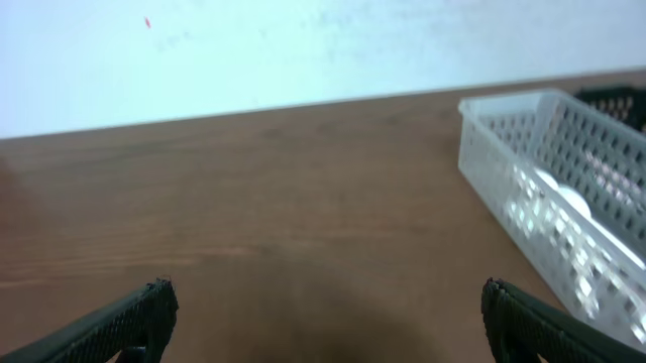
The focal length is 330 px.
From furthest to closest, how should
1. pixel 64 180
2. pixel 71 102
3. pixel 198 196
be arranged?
pixel 71 102
pixel 64 180
pixel 198 196

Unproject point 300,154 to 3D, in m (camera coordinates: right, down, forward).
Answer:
(-0.037, -0.040, 0.479)

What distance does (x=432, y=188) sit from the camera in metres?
0.402

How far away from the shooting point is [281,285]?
1.002 ft

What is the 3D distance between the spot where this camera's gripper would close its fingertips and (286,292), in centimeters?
21.8

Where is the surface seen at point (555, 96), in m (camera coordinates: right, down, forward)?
(0.268, -0.100, 0.379)

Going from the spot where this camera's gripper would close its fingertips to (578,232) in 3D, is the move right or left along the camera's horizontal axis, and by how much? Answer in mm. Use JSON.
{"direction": "right", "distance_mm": 182}

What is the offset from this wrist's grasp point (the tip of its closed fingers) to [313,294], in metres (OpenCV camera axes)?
(-0.010, 0.068, 0.200)

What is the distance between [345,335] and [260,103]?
1.441 feet

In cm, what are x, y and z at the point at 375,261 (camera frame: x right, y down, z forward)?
(4.9, 7.8, 32.1)

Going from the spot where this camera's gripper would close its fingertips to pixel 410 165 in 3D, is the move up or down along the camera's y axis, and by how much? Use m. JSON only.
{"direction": "up", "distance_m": 0.056}

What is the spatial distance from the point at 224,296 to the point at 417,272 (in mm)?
180

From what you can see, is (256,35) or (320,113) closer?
(256,35)

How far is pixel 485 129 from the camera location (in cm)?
33.6

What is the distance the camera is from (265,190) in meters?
0.419

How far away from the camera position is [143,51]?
1.672 ft

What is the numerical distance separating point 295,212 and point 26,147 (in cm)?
50.2

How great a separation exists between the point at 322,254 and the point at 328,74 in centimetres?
35.5

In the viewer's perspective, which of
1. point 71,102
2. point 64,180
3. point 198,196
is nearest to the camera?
point 198,196

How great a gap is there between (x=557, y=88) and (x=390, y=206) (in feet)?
1.539

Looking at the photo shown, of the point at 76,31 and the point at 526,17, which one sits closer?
the point at 76,31

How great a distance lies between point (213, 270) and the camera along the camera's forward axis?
0.323m

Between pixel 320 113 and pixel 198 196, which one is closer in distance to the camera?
pixel 198 196

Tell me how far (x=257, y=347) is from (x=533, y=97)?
401 millimetres

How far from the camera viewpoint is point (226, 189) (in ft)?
1.397

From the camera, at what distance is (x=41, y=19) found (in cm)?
46.6

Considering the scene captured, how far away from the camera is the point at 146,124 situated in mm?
585
